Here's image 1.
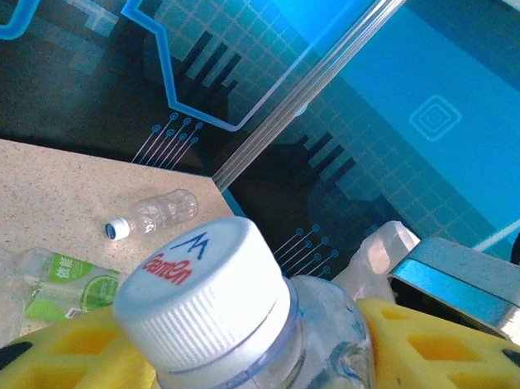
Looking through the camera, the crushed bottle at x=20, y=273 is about 30.5 cm away.
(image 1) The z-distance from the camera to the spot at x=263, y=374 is 6.1 cm.
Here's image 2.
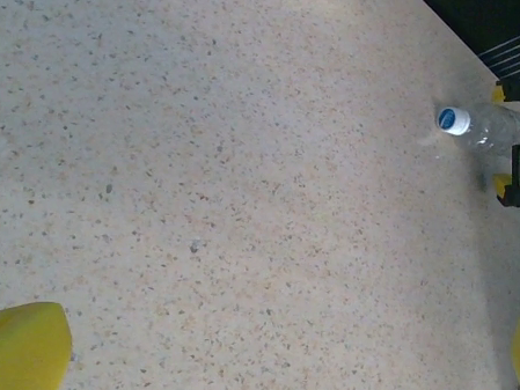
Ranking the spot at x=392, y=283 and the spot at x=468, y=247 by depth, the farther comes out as the spot at x=468, y=247.
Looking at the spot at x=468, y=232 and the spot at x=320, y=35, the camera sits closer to the spot at x=320, y=35.
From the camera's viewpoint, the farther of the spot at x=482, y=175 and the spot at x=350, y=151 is the spot at x=482, y=175.
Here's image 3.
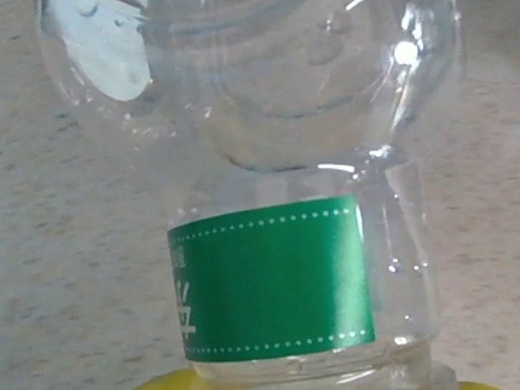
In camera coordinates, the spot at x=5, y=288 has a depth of 25.7 cm.
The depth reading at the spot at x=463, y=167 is 28.9 cm.
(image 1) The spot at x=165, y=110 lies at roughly 61.5 cm from the camera.
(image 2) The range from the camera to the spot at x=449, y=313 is 45.8 cm.
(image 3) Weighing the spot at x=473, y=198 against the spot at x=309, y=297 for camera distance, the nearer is the spot at x=309, y=297.
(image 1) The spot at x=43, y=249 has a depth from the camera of 33.4 cm.
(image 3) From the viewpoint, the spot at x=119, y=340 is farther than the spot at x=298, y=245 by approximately 17.2 cm.
